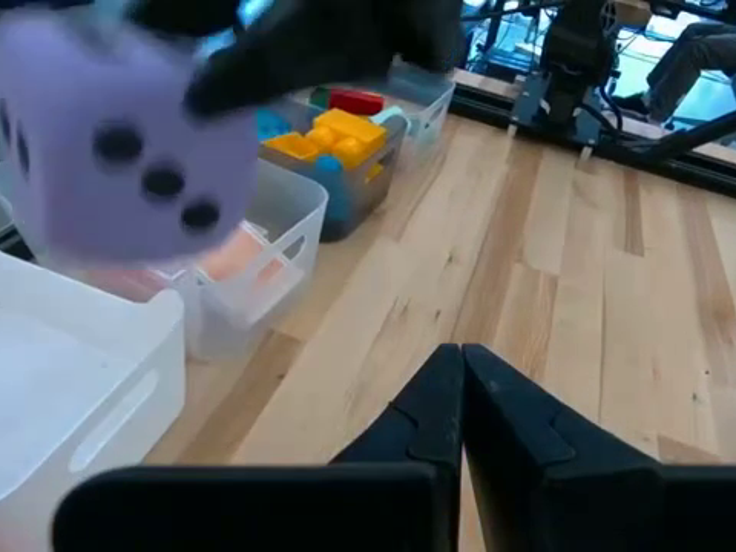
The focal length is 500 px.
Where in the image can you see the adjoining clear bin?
(256, 253)

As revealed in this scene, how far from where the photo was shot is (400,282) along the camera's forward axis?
0.432 metres

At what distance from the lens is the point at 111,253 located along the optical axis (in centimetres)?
21.3

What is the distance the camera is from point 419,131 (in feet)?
1.763

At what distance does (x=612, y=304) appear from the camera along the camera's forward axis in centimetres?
43.7

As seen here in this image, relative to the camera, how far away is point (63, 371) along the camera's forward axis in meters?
0.335

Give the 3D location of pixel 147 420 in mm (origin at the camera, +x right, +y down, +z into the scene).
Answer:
(-121, 80, 286)

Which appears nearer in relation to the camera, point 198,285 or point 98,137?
point 98,137

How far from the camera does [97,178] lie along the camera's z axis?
0.194 meters

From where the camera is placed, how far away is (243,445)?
12.22 inches

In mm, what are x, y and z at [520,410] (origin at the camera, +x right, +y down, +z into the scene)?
(23, 20, 71)

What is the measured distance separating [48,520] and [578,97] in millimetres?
684

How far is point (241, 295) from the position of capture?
33.8 cm

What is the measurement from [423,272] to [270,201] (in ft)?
0.481

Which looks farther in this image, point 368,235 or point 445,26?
point 368,235

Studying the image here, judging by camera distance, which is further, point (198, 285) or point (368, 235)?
point (368, 235)

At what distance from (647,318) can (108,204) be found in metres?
0.427

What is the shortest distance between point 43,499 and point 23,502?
1.2 cm

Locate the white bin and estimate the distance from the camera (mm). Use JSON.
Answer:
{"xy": [34, 368], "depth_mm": 335}
